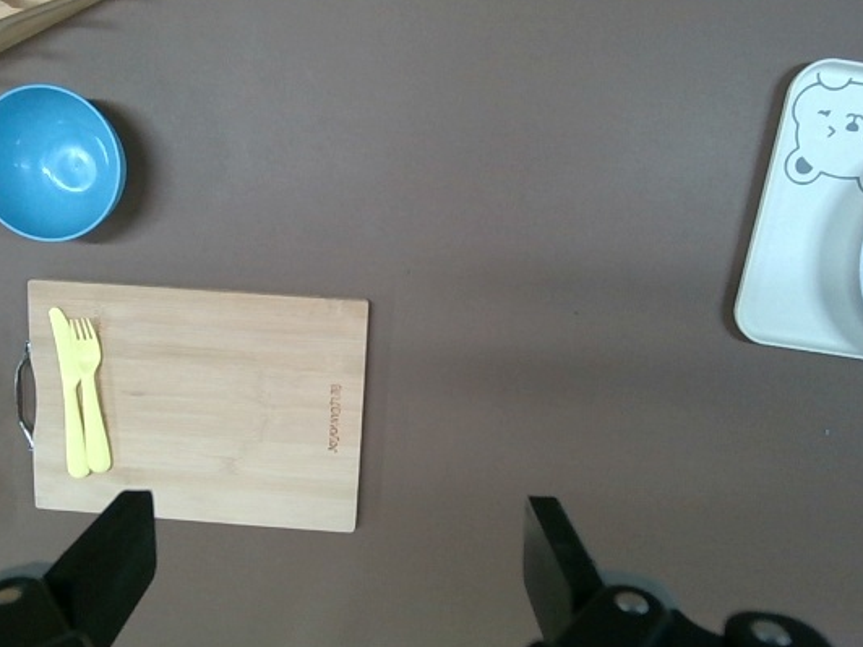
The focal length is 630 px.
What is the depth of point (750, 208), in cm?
58.9
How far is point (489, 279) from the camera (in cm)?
60.4
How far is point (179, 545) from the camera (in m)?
0.65
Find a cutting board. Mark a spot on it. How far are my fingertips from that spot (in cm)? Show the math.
Where the fingertips would meet: at (340, 531), depth ≈ 16.4 cm
Cutting board: at (232, 391), depth ≈ 61.2 cm
Forward = object depth - fingertip depth = 61.2 - 16.4 = 44.8 cm
Right of the fingertips ≈ -13.3 cm
Down from the fingertips ≈ 3.3 cm
Total distance = sqrt(forward^2 + right^2 + down^2) = sqrt(44.8^2 + (-13.3)^2 + 3.3^2) = 46.8 cm
